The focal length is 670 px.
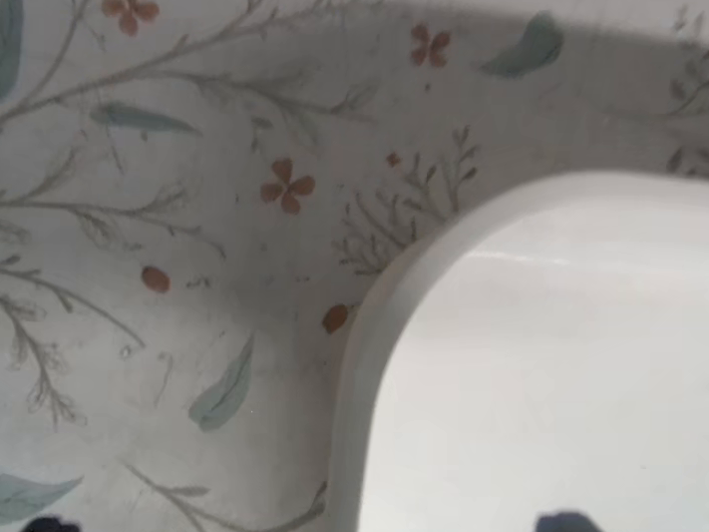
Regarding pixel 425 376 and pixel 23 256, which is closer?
pixel 23 256

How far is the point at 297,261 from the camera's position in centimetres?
18.4

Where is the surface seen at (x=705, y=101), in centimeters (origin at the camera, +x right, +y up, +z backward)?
(10.2, 4.6, -20.3)

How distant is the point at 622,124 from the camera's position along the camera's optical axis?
7.81 inches

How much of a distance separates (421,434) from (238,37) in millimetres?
113

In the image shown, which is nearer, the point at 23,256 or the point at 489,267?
the point at 23,256

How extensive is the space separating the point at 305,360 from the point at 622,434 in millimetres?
91

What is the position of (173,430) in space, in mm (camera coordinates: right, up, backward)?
(-49, -40, -182)

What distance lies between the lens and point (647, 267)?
20.1cm

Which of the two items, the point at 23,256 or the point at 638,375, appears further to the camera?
the point at 638,375

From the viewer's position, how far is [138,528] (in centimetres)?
18.3

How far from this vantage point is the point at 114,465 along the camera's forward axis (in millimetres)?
180

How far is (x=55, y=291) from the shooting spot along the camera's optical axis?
0.17 m

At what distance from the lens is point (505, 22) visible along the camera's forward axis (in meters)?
0.19

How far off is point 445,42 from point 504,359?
84 mm

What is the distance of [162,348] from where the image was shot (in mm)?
180

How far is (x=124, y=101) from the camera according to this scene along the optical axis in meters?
0.17

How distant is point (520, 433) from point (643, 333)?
0.145 ft

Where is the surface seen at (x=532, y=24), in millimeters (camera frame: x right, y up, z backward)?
(51, 66, -191)

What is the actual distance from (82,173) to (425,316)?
0.326ft

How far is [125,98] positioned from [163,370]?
69 millimetres
